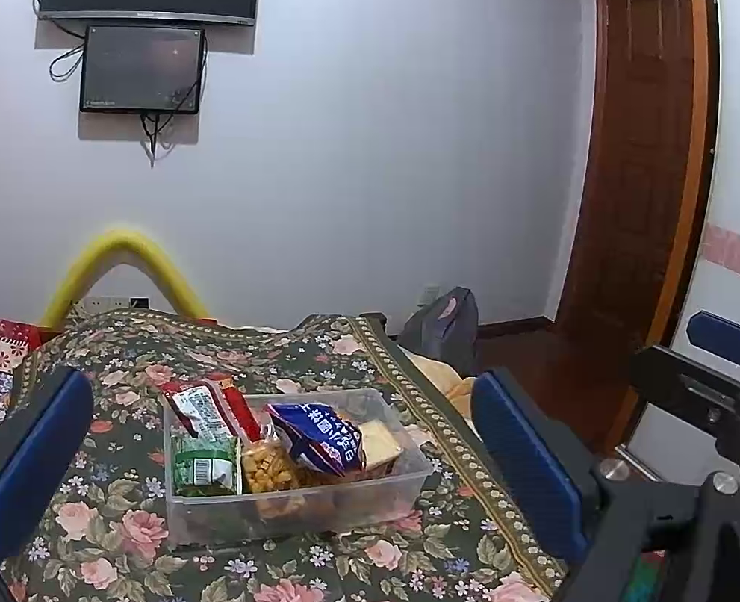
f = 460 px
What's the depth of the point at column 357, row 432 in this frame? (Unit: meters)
The camera is 0.407 meters from the point at column 357, row 432.
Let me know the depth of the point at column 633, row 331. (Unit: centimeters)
193.2 centimeters or so.
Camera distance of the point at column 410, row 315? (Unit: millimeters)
That's 2059 millimeters.
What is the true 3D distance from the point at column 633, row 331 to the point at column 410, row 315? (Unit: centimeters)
Somewhere around 109.6 centimeters.
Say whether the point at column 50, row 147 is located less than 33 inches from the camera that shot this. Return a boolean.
false
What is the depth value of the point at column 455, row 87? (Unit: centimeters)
The camera is 171.8 centimeters from the point at column 455, row 87.
